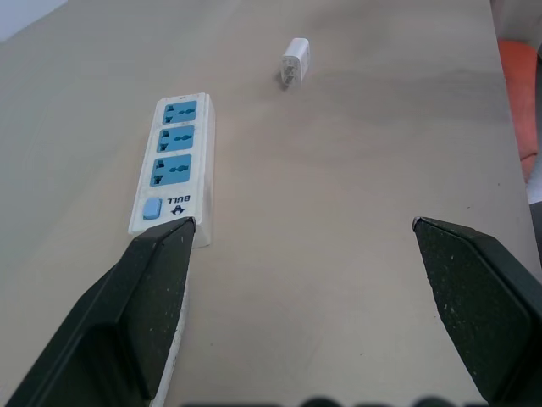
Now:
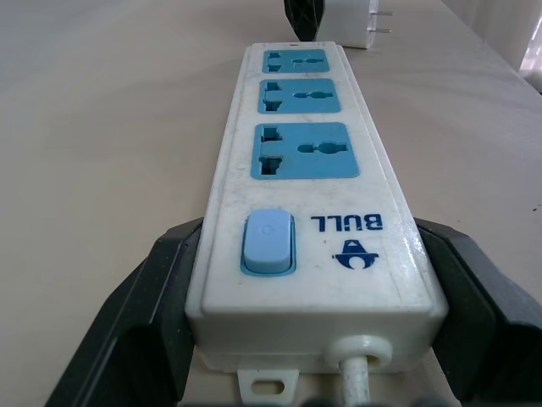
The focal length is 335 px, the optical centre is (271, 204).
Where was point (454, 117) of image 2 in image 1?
[458, 154]
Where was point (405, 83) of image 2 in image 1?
[439, 120]
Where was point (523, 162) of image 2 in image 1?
[482, 192]
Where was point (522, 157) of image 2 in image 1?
[483, 189]
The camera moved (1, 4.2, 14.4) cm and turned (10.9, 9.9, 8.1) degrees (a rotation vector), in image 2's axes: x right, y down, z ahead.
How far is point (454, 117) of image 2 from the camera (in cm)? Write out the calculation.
Match in image 1: (458, 154)
Lens distortion: small
Without the rotation = (458, 154) rotated by (-10.9, -9.9, -8.1) degrees = (382, 200)
Disparity in y = 200 - 117 = 83 px
Pixels from centre = 200 - 204 = -4 px
Depth = (focal length * move down - pixels from centre * move ahead) / disparity = (335 * 4.2 - (-4) * 14.4) / 83 = (1407 - (-57.6)) / 83 = 1464.6 / 83 = 17.6 cm
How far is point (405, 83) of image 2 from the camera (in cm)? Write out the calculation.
Match in image 1: (439, 120)
Lens distortion: small
Without the rotation = (439, 120) rotated by (-10.9, -9.9, -8.1) degrees = (360, 172)
Disparity in y = 172 - 83 = 89 px
Pixels from centre = 172 - 204 = -32 px
Depth = (focal length * move down - pixels from centre * move ahead) / disparity = (335 * 4.2 - (-32) * 14.4) / 89 = (1407 - (-460.8)) / 89 = 1867.8 / 89 = 21.0 cm
